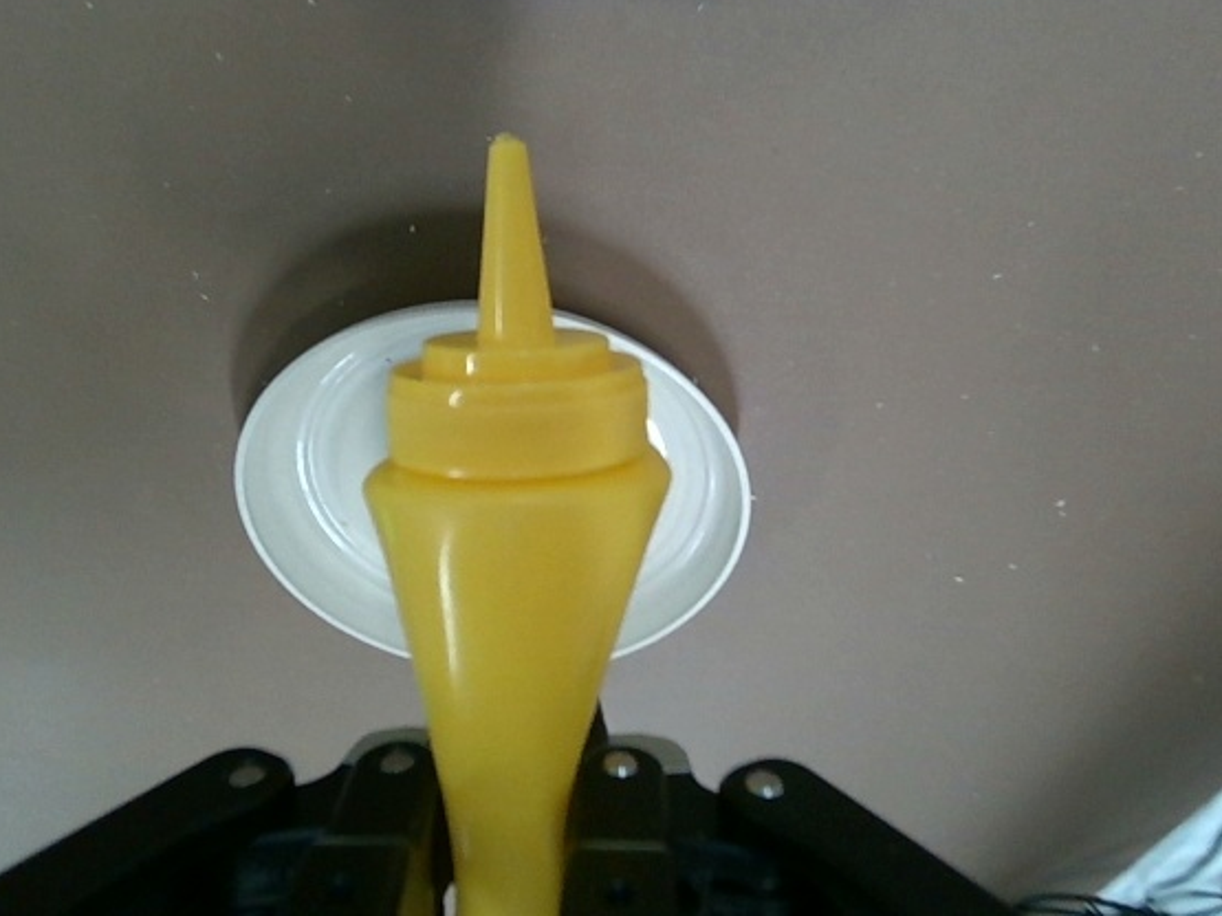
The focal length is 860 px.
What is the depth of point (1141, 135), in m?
0.270
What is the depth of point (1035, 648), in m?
0.424
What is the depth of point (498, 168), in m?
0.118
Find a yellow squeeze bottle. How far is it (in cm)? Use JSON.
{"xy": [518, 487], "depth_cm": 10.8}
